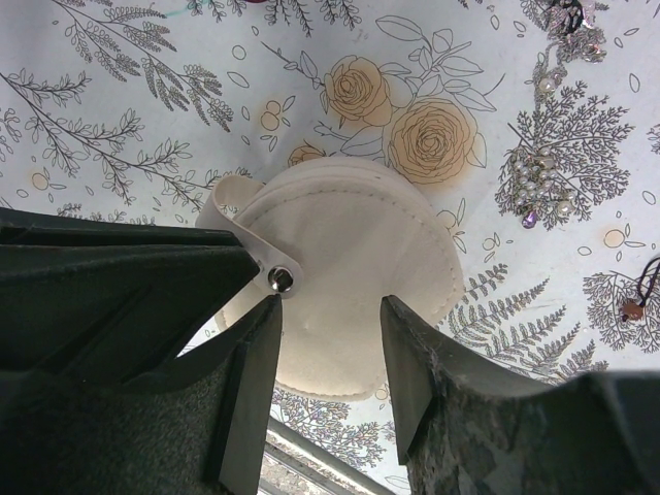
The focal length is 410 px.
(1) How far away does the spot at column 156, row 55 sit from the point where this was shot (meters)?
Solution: That's 0.185 m.
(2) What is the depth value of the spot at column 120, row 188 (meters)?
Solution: Approximately 0.208 m.
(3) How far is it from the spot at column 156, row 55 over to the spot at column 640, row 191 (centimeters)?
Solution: I'd say 23.0 cm.
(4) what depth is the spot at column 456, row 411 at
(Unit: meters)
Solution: It's about 0.059 m away.
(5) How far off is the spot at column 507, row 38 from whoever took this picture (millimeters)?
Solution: 167 mm, roughly.
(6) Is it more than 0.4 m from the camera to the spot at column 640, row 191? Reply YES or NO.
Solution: NO
